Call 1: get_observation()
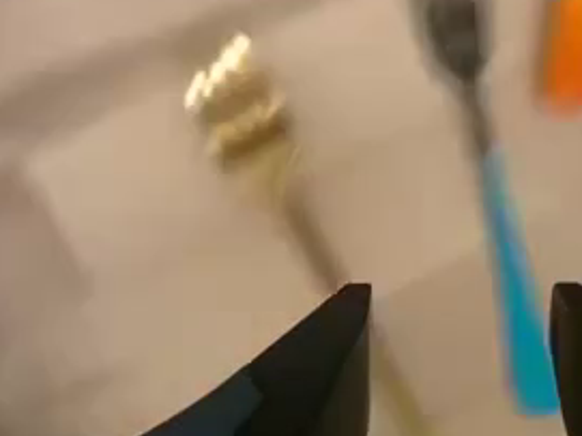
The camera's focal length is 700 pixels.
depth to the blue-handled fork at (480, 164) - 22.7 centimeters.
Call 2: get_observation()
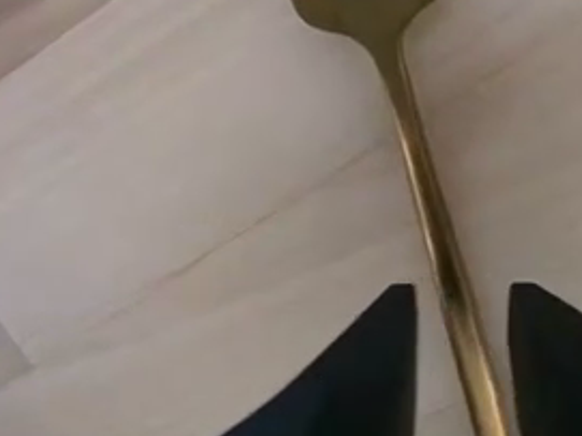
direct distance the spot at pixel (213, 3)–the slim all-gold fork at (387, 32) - 3.1 centimeters.
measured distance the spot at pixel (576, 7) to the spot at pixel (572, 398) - 6.7 centimeters.
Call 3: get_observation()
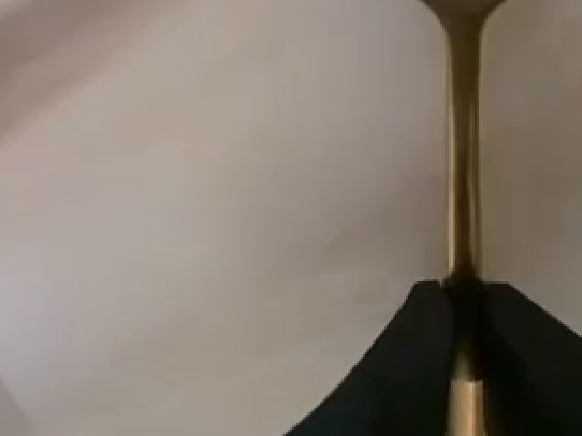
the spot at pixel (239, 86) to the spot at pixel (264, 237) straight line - 2.6 centimeters.
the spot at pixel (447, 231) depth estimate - 11.0 centimeters.
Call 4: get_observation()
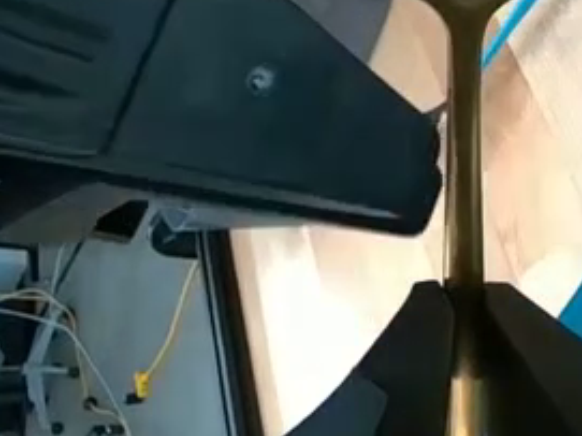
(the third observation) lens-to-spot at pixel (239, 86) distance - 11.8 centimeters.
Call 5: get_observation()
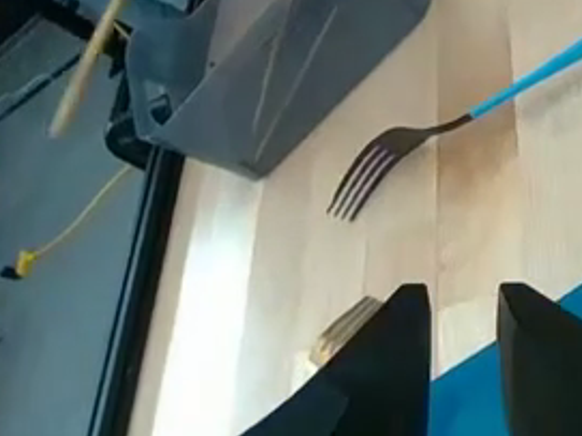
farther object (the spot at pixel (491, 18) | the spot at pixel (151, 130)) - The spot at pixel (151, 130).
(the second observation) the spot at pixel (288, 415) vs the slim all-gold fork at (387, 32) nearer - The spot at pixel (288, 415).
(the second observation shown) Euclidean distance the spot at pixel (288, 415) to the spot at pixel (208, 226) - 6.8 centimeters.
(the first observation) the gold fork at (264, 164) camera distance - 22.6 centimeters.
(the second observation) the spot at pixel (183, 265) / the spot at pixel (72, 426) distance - 4.1 centimeters.
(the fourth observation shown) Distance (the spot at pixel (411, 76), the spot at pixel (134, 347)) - 319.5 centimeters.
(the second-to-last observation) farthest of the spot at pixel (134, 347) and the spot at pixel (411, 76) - The spot at pixel (134, 347).
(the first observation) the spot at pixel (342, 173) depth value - 22.7 centimeters.
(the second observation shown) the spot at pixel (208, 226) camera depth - 13.0 centimeters.
